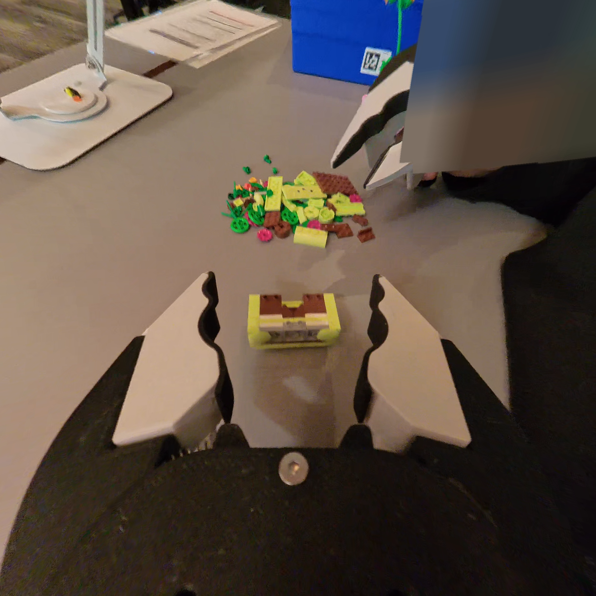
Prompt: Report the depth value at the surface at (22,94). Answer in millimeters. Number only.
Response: 331

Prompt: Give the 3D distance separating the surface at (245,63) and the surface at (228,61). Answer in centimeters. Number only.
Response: 2.9

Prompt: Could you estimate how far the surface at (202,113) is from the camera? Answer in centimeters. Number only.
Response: 35.0

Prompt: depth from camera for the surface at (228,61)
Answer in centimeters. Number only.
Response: 43.4

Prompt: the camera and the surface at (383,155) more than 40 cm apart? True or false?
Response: false

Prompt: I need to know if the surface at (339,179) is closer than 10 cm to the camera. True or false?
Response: false

